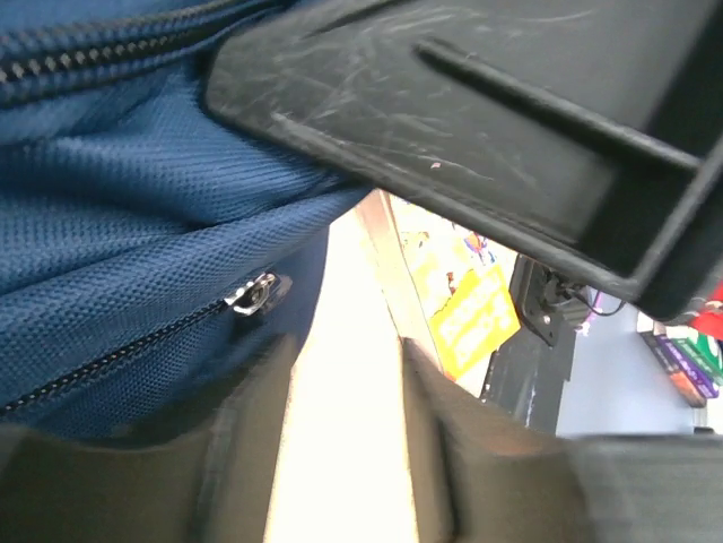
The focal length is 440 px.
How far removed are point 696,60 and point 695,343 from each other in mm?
772

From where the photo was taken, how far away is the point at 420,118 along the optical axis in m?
0.08

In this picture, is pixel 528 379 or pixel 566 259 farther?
pixel 528 379

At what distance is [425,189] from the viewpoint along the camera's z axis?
0.08m

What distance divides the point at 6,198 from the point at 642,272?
0.10 meters

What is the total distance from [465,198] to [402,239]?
238 millimetres

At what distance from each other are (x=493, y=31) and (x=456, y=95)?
11mm

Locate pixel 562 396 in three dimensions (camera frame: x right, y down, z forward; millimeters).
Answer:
(205, 128, 464)

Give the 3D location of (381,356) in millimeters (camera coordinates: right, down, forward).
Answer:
(9, 59, 320)

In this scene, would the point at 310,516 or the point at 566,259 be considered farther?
the point at 310,516

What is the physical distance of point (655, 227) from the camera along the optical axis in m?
0.07

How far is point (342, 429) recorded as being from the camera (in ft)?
0.94

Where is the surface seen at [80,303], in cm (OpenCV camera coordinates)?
(-4.4, 0.4, 6.6)

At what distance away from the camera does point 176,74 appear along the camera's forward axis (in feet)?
0.23

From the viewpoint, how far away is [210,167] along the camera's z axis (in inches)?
2.77

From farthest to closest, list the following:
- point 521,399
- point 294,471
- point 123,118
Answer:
point 521,399 → point 294,471 → point 123,118

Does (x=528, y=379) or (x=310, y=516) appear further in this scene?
(x=528, y=379)

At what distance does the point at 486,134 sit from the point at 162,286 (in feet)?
0.20

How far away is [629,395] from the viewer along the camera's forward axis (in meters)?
0.58

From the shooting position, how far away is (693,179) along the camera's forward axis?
6.9 centimetres

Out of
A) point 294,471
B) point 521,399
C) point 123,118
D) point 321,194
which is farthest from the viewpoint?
point 521,399

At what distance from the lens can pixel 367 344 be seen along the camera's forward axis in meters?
0.31

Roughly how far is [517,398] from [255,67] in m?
0.40
